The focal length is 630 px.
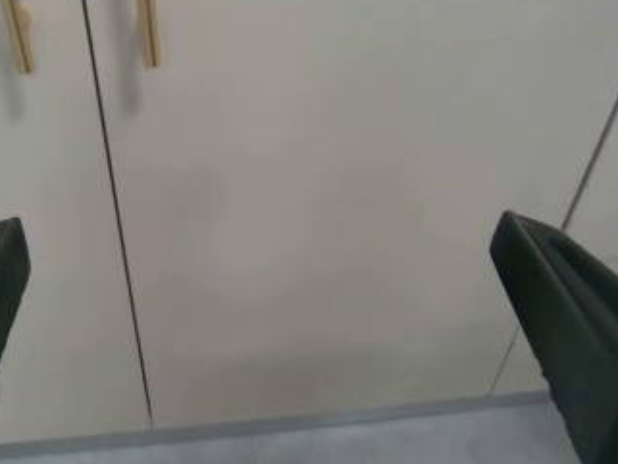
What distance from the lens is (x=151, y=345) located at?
574 mm

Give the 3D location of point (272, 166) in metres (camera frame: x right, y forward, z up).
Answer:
(-0.029, 0.473, 0.048)

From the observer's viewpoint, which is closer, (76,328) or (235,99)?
(235,99)

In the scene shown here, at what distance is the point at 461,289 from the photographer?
62.4cm

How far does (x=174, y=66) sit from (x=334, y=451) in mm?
564

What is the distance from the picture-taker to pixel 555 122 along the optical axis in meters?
0.512

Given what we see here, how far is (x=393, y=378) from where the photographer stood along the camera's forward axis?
70.3cm

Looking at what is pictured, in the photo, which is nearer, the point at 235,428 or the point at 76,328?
the point at 76,328

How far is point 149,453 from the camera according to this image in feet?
2.509

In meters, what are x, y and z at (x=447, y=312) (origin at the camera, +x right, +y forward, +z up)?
(0.133, 0.642, -0.081)

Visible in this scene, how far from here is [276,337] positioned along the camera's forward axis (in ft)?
2.003

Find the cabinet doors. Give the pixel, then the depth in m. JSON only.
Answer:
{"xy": [239, 201], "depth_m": 0.486}

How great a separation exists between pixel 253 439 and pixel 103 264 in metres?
0.399

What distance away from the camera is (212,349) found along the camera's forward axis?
599 millimetres

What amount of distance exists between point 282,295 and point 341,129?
0.174m

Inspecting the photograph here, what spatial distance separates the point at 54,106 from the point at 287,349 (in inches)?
13.23

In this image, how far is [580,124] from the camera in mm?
520

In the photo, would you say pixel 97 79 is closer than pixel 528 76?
Yes
